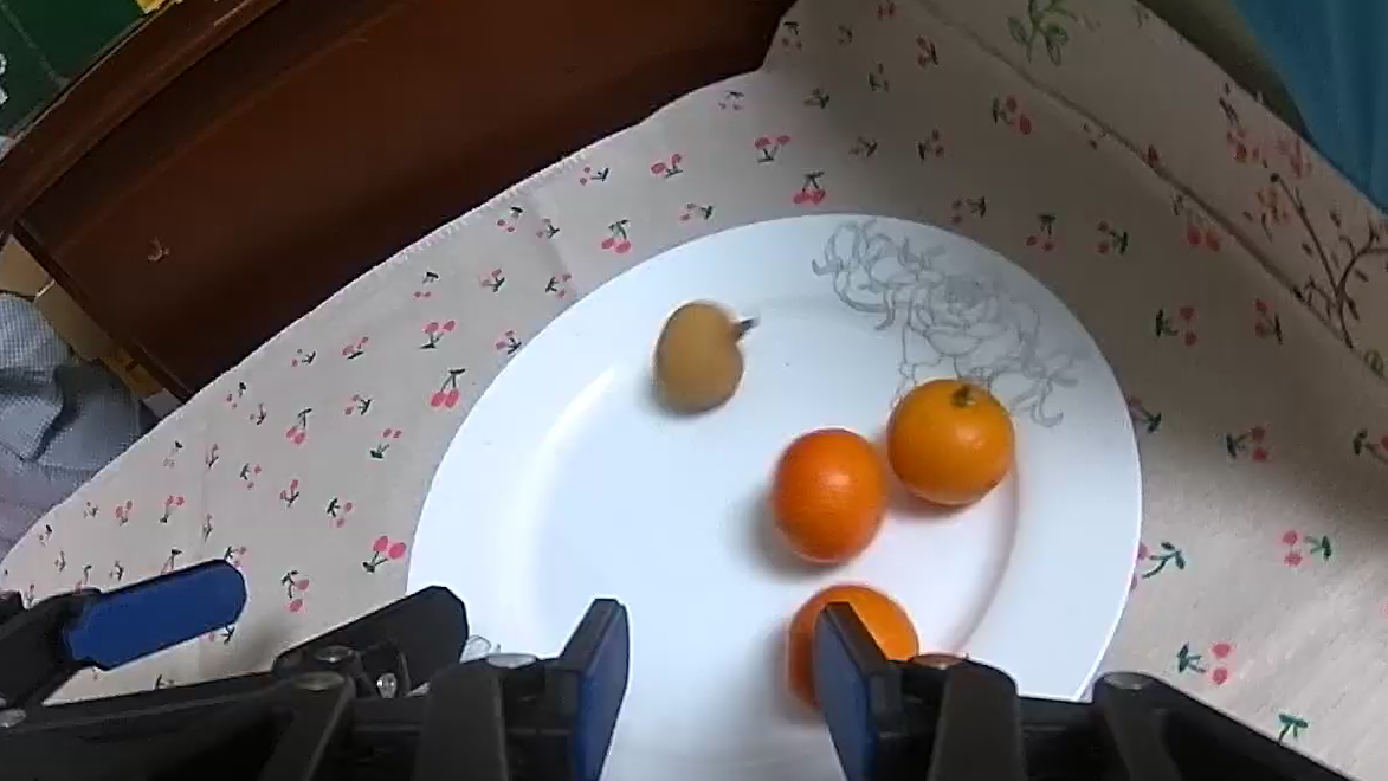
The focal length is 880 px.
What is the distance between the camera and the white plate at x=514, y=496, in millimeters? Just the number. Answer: 265
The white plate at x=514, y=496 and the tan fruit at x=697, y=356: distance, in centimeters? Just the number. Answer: 7.2
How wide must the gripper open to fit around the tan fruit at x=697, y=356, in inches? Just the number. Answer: 1.0
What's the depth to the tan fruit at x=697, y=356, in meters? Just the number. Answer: 0.251
